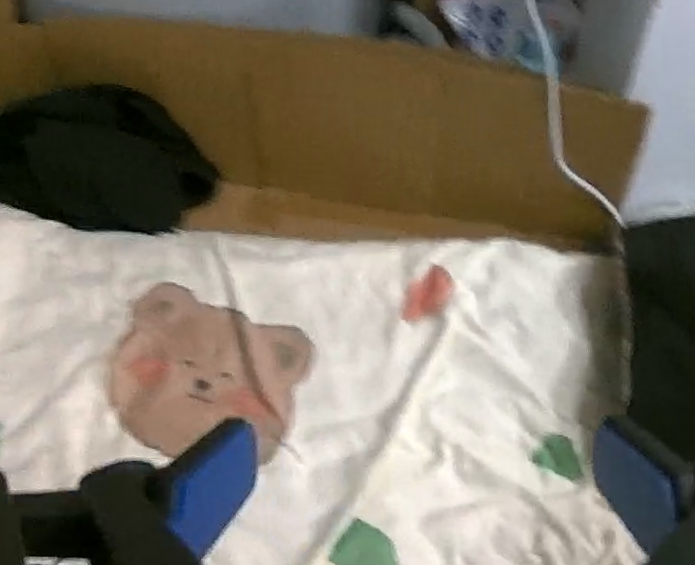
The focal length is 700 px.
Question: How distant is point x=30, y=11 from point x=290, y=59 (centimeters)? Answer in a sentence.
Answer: It's about 39.2 centimeters.

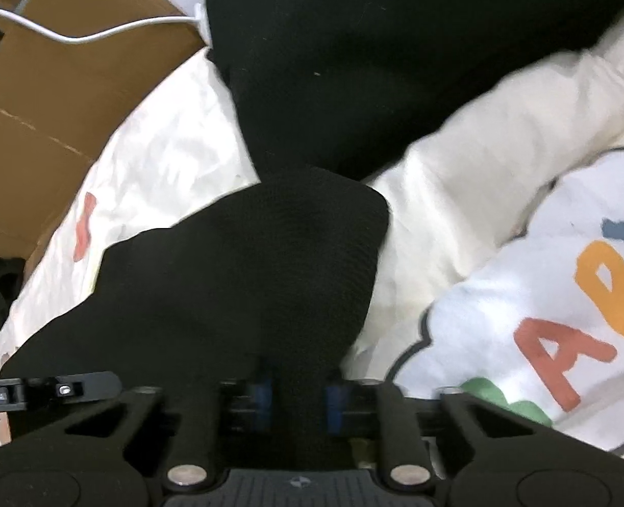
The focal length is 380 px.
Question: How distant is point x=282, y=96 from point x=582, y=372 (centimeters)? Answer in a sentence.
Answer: It's about 18.2 centimeters.

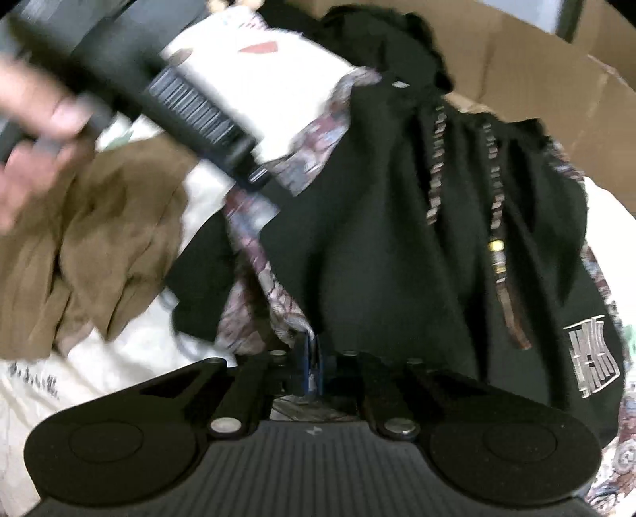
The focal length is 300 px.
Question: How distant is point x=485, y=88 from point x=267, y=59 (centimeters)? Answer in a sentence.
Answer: It's about 41.7 centimeters.

